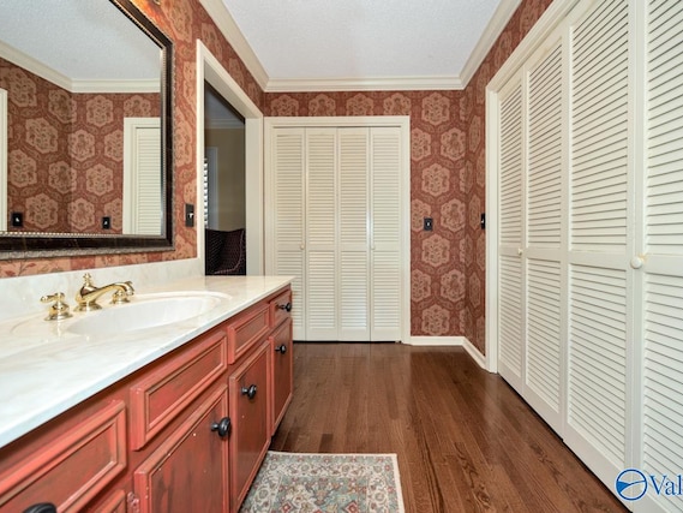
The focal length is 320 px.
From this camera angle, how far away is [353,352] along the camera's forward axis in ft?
9.49

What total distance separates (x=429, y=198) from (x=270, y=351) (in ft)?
7.23

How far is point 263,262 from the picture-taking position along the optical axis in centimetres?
317

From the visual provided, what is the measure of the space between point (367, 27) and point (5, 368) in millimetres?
2561

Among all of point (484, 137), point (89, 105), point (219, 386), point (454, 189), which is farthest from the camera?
point (454, 189)

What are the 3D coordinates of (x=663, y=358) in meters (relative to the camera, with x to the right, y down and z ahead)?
(1.06, 0.34, 1.01)

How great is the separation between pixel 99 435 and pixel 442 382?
7.01 ft

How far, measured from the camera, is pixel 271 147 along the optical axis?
124 inches

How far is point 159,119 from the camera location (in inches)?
60.9

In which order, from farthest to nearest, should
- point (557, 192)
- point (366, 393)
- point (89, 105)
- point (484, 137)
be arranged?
point (484, 137), point (366, 393), point (557, 192), point (89, 105)

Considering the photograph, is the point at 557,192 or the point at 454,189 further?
the point at 454,189

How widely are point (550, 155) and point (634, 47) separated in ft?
2.08

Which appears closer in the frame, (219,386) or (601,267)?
(219,386)

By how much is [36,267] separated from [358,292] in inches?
95.6

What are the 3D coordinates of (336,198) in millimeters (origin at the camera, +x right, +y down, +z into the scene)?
(-38, -560, 3136)

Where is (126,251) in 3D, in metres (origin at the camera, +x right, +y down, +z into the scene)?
(-0.87, -0.02, 1.35)

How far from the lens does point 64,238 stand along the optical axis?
43.1 inches

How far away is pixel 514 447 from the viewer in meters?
1.54

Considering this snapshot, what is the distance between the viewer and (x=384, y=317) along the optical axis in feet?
10.3

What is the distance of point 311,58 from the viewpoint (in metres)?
2.67

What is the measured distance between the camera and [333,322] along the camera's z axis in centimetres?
317

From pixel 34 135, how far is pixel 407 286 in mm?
2683

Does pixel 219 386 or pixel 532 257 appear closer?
pixel 219 386
